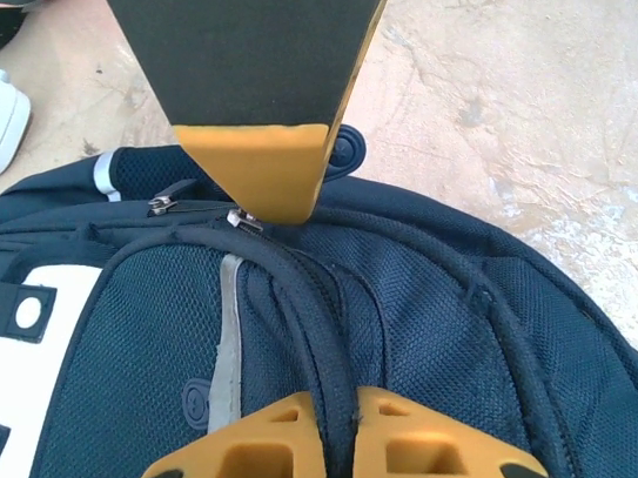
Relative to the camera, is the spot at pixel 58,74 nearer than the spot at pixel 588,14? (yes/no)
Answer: No.
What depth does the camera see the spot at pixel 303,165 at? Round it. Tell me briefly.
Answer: I'd estimate 10 cm.
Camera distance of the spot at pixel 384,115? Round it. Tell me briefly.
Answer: Close to 31 cm.
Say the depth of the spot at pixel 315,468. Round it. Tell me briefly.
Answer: I'd say 6 cm.
